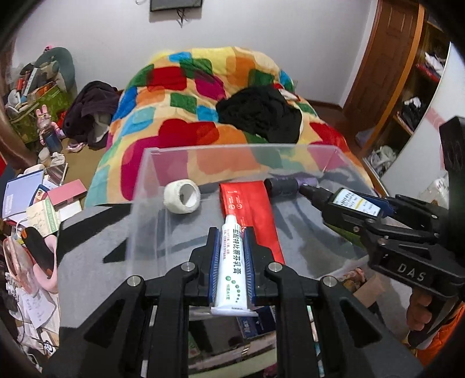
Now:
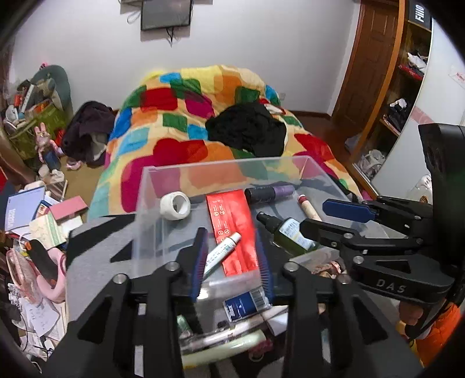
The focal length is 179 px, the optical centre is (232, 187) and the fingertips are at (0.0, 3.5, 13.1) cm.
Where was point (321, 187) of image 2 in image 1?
[345, 182]
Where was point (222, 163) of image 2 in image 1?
[234, 147]
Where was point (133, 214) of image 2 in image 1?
[130, 204]
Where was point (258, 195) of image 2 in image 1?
[280, 187]
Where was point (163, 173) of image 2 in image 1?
[168, 156]
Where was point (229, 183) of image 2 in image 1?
[242, 171]
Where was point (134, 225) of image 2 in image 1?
[131, 217]
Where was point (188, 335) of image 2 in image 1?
[195, 354]
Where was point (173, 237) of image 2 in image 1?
[178, 233]
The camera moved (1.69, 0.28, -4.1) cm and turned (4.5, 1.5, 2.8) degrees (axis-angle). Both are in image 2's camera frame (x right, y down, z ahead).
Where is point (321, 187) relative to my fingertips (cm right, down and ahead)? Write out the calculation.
Match in image 1: (345, 182)
Lens distortion: too large to triangulate
Estimated depth ≈ 25.4 cm
Right of the camera ≈ 13.7 cm
Down from the camera ≈ 0.0 cm
Offset = (right, down, depth) - fingertips = (13.7, 0.0, 25.4) - (0.0, 3.5, 13.1) = (13.7, -3.5, 12.3) cm
If I closed now, would that point be between the fingertips? no
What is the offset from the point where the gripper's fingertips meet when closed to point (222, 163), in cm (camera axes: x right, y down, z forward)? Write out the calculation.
Match in image 1: (234, 147)
Lens distortion: small
Corrected for the turn = (234, 147) rotated by (-4.5, -1.5, -2.8) degrees = (228, 162)
Parallax in x = 228 - 222 = 6 px, too small to triangulate
Estimated depth ≈ 24.0 cm
Right of the camera ≈ -1.5 cm
Down from the camera ≈ -3.3 cm
Offset = (right, down, depth) - fingertips = (-1.5, -3.3, 24.0) - (0.0, 3.5, 13.1) = (-1.5, -6.8, 10.9) cm
If I closed now, would that point be between the fingertips? no
